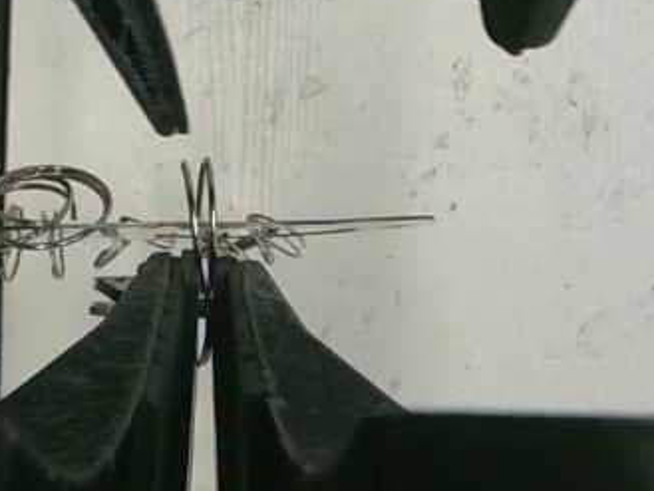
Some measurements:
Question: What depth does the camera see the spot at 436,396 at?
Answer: 45.7 centimetres

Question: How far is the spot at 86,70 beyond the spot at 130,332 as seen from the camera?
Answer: 29.1 centimetres

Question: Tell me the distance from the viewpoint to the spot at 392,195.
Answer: 44.2 centimetres

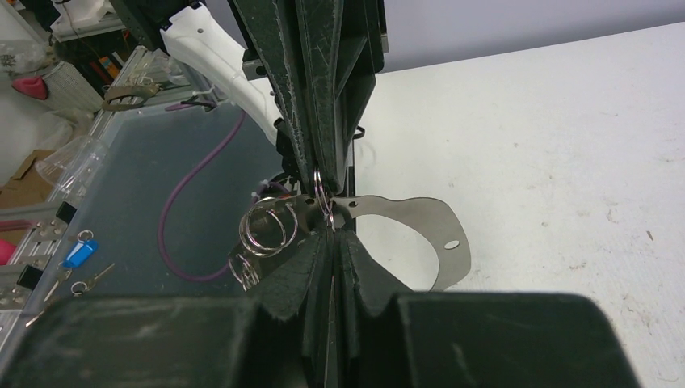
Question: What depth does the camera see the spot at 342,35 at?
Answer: 16.1 centimetres

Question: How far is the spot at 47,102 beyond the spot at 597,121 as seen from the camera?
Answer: 161.7 centimetres

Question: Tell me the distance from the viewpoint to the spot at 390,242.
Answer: 46.6 centimetres

